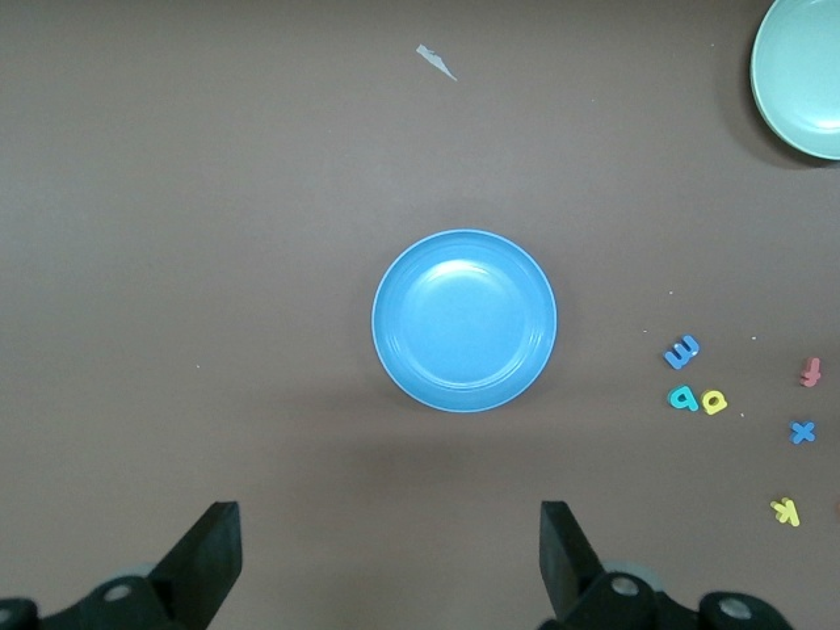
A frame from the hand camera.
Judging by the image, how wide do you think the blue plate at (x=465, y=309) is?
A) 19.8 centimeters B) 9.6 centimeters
A
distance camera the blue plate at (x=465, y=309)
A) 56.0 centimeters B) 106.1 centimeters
A
